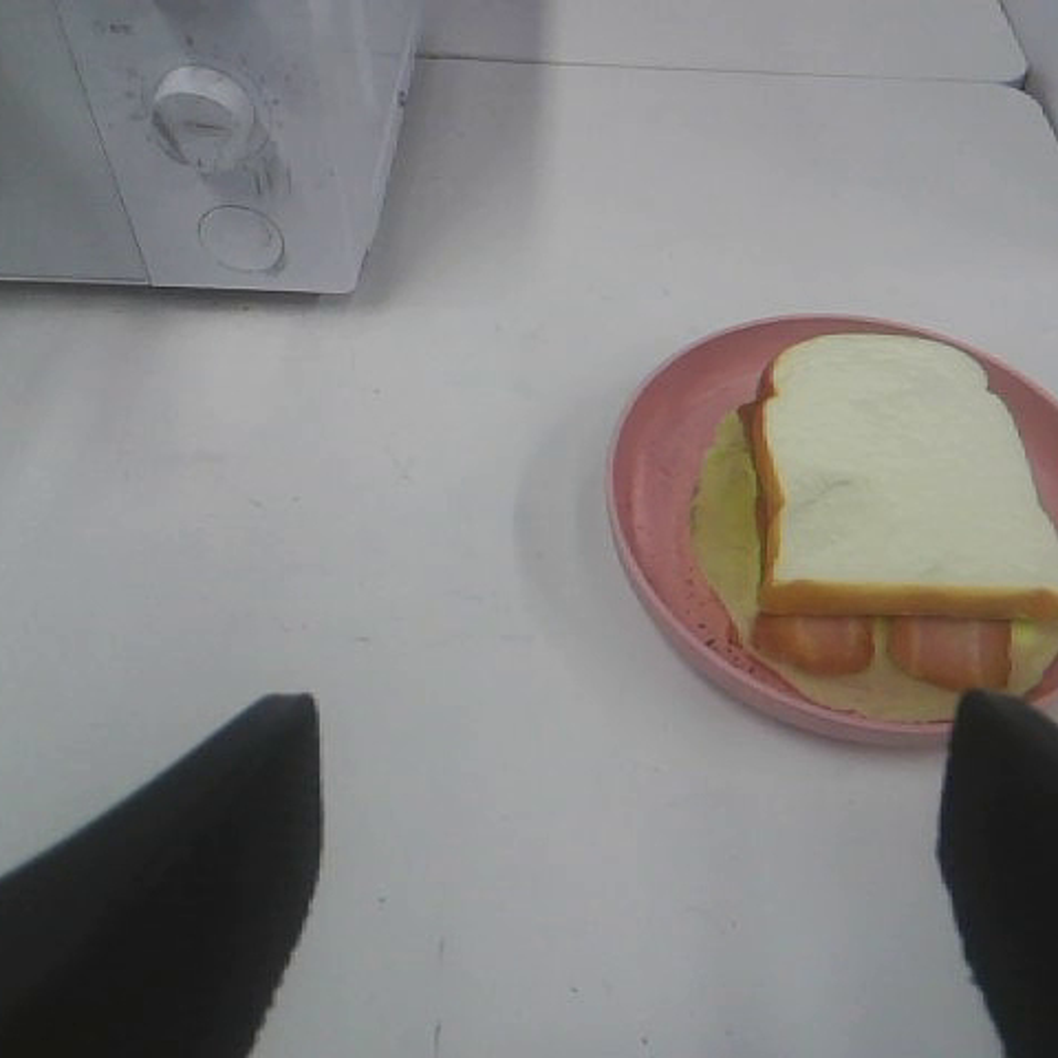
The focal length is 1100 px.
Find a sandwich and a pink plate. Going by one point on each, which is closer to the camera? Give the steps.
Sandwich: at (884, 560), depth ~ 38.3 cm
Pink plate: at (708, 380), depth ~ 48.5 cm
Compare the depths: 38.3 < 48.5
Closer to the camera: sandwich
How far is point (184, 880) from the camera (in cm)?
8.5
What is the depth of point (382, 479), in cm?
46.5
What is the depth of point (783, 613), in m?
0.389
